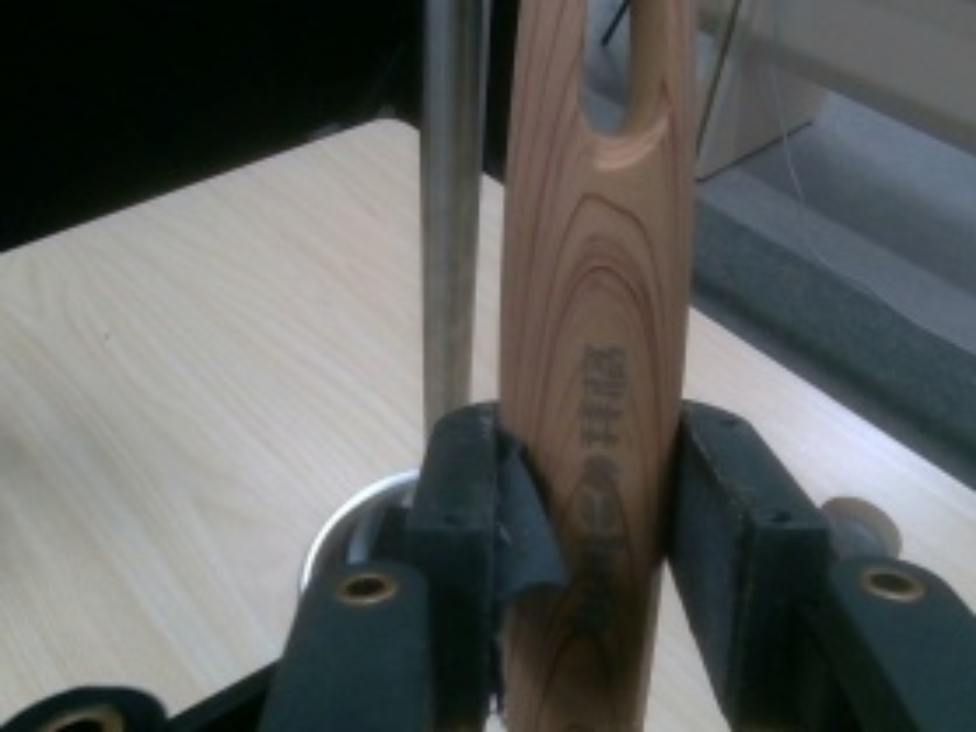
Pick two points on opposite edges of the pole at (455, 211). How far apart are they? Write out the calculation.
Actual span: about 1.8 cm
Endpoints: (421, 210), (477, 212)
Span in the image = sqrt((477 - 421)^2 + (212 - 210)^2) = 56 px
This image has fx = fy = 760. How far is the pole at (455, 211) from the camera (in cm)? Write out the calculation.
Depth = focal length * actual span / span in the image = 760 * 1.8 / 56 = 24.4 cm
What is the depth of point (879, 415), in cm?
151.3
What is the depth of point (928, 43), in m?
1.448
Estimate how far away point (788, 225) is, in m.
1.902
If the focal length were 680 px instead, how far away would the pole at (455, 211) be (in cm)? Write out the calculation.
Depth = focal length * actual span / span in the image = 680 * 1.8 / 56 = 21.9 cm
